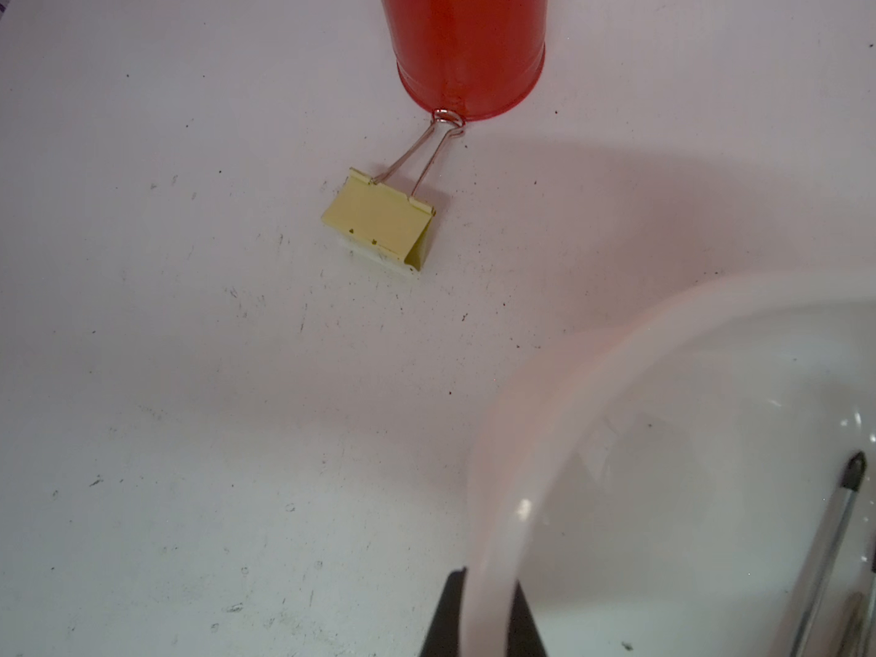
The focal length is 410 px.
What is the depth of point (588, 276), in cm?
22.0
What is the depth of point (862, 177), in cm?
22.4
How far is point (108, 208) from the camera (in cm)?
25.0
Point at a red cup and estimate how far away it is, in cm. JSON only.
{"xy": [470, 47], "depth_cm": 21.1}
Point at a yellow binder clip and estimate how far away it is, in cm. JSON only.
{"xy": [375, 213], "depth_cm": 20.9}
